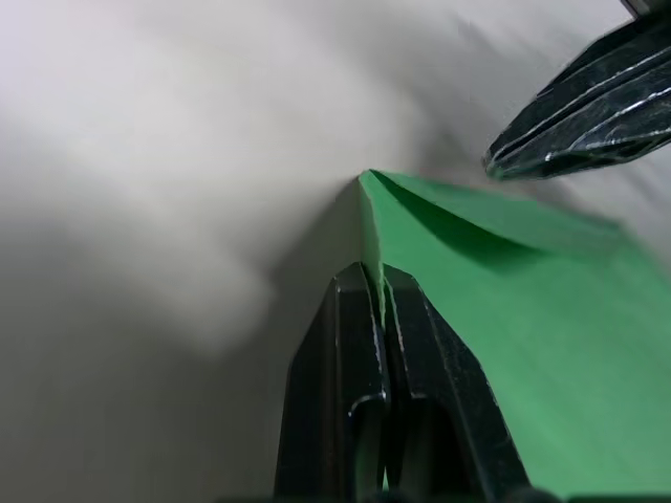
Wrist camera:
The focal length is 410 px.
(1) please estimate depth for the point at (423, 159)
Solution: 13.5 centimeters
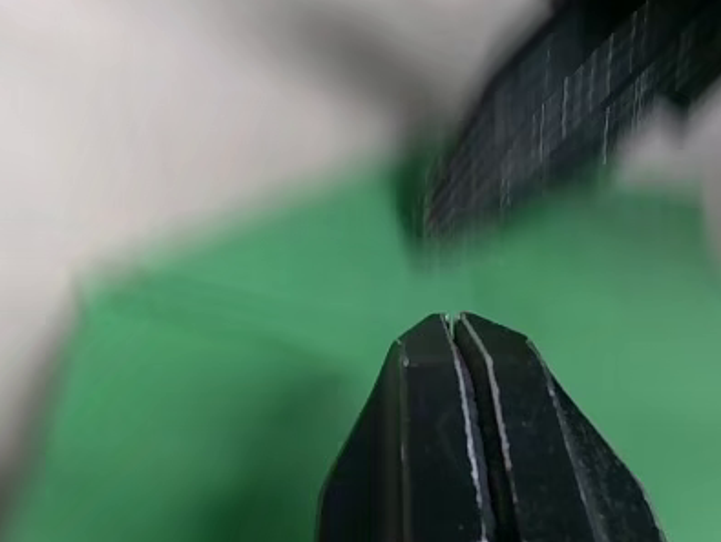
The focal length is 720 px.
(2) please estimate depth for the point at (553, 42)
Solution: 14.5 centimeters
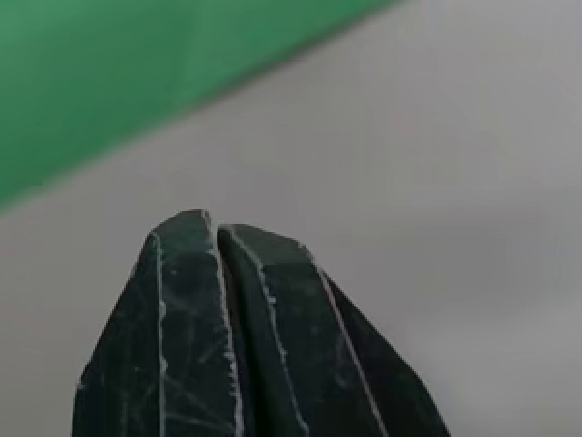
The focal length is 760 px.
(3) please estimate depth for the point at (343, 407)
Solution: 6.5 centimeters
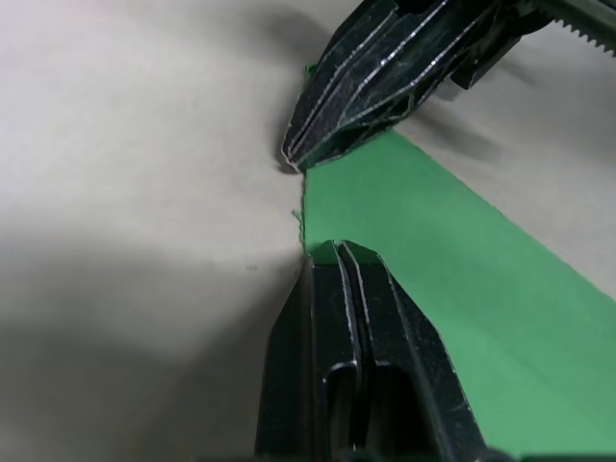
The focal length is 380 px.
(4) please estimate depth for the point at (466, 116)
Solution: 13.9 centimeters
